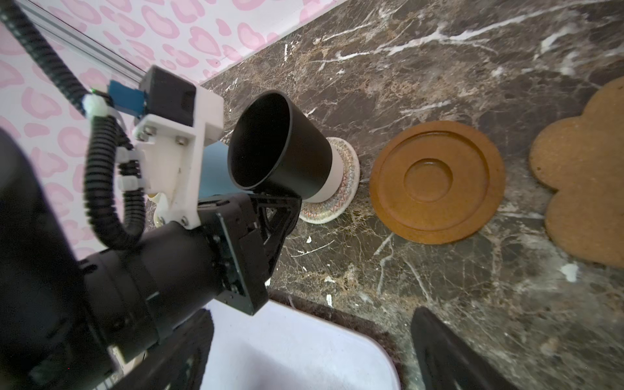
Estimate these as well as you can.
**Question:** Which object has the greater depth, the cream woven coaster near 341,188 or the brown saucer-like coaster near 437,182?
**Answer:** The cream woven coaster.

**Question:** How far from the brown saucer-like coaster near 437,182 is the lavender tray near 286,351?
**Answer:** 234mm.

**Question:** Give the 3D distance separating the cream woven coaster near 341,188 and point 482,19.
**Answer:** 209mm.

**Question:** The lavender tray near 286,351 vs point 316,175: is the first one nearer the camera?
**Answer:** No.

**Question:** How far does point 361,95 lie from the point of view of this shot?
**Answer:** 281mm.

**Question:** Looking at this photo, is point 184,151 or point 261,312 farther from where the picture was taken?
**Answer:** Point 261,312.

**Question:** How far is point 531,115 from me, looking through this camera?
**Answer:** 178mm.

